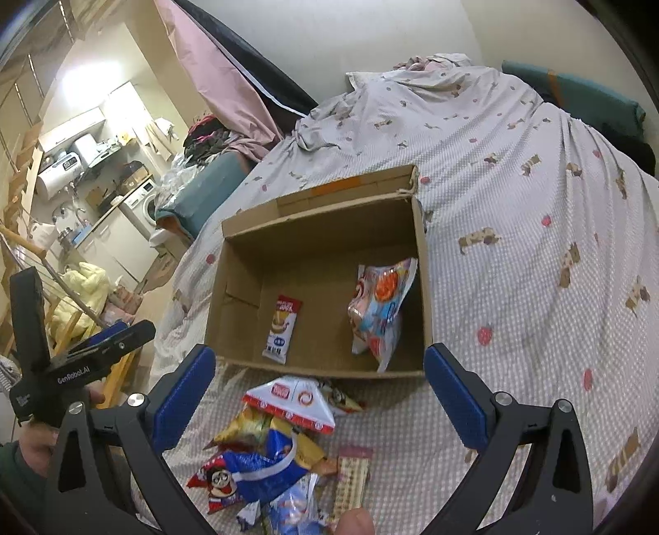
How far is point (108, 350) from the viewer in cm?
12.9

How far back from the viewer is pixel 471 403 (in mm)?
64

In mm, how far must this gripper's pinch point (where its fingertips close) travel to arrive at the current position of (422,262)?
149

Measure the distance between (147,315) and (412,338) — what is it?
6.950 ft

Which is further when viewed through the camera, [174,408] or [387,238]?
[387,238]

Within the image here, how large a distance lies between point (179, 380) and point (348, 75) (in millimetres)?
1660

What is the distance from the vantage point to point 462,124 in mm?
614

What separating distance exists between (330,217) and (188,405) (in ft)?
0.858

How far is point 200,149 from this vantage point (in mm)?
888

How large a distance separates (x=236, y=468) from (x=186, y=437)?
0.172m

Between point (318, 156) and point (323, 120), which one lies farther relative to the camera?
point (323, 120)

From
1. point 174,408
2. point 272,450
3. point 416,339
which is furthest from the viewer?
point 416,339

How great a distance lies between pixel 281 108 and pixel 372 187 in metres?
1.050

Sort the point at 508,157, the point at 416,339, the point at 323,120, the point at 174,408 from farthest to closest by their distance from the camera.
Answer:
the point at 323,120 > the point at 508,157 > the point at 416,339 > the point at 174,408

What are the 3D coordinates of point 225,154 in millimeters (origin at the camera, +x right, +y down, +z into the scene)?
(-352, -448, 835)

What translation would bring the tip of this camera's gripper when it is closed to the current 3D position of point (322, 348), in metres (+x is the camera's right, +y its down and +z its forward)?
(0.003, 0.065, 0.207)

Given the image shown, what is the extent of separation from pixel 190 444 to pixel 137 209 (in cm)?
279.0

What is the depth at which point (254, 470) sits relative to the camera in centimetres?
18.9

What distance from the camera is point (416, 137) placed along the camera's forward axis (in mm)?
655

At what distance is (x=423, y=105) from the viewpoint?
0.850m

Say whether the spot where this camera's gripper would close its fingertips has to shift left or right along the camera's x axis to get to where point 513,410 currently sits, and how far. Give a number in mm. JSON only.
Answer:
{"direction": "right", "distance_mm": 61}

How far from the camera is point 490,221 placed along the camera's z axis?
13.37 inches

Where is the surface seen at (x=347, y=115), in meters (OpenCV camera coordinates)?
(0.133, -0.733, 1.003)

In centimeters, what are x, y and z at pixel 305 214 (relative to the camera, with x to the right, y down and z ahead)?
(-1.7, -7.4, 30.9)

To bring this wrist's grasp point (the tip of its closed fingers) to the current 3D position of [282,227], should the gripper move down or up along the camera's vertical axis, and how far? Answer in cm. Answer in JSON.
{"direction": "up", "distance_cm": 9.7}

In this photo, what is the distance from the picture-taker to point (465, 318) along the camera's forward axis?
0.896 ft

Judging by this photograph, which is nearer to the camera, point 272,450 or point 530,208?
point 272,450
